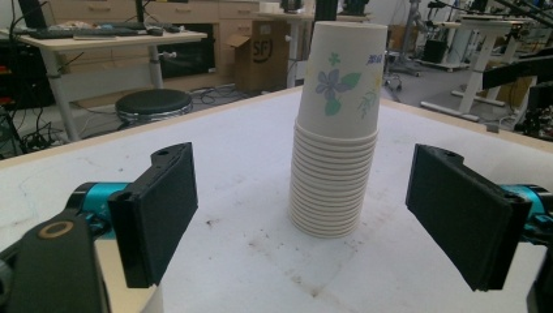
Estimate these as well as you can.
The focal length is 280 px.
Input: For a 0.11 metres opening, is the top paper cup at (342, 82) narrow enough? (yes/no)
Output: Yes
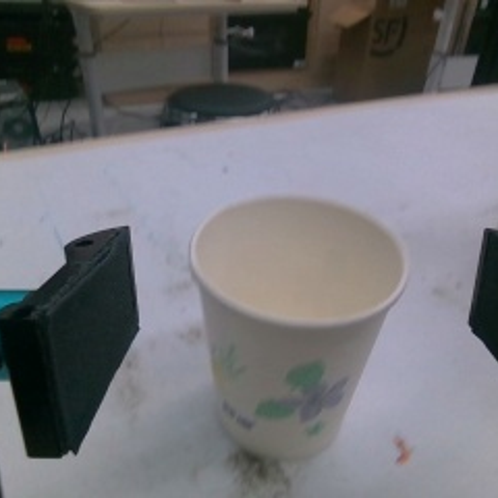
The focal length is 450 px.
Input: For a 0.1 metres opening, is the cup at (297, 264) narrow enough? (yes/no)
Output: Yes
